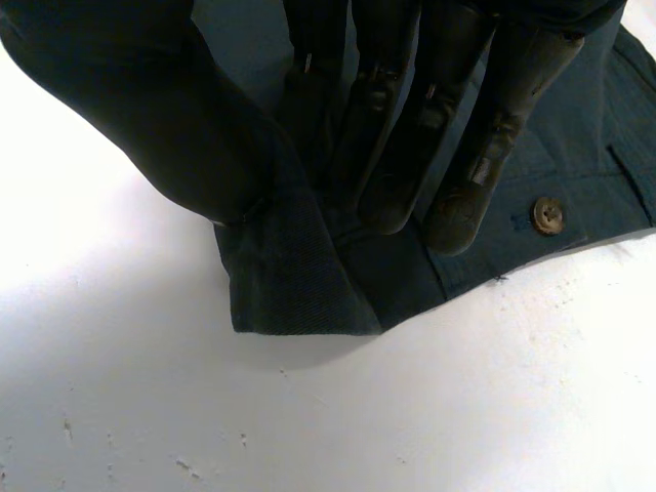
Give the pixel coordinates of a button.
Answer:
(548, 214)

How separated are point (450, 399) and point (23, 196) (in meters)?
0.16

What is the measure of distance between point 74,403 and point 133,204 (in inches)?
2.43

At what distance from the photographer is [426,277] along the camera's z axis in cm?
15.9

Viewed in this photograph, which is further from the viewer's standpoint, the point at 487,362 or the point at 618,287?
the point at 618,287

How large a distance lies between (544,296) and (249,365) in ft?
0.46

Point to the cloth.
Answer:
(309,288)

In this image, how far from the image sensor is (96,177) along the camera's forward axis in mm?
133

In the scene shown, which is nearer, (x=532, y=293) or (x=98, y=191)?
(x=98, y=191)

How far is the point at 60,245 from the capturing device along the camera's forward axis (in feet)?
0.40

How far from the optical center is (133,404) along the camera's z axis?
0.364 ft

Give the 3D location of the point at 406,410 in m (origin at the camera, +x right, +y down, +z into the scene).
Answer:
(0.028, 0.058, 0.138)

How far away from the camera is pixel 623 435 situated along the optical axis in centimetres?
17.1

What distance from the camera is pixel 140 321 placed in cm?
12.0

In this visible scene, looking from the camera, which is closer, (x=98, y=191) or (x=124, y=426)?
(x=124, y=426)

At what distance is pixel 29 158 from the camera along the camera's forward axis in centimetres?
12.8

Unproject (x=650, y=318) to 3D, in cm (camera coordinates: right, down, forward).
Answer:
(17.3, 4.0, 21.3)

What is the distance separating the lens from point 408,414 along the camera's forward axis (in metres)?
0.14

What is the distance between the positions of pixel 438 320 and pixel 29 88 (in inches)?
6.69
